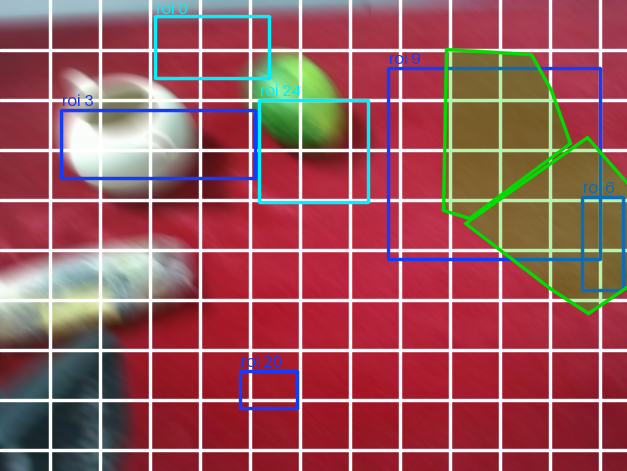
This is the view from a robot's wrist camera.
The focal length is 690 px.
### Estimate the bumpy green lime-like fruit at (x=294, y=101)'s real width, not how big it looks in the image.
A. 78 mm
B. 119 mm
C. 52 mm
A

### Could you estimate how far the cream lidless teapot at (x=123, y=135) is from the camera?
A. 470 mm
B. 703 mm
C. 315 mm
A

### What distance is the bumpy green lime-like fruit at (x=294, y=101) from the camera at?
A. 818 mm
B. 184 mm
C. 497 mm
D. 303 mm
C

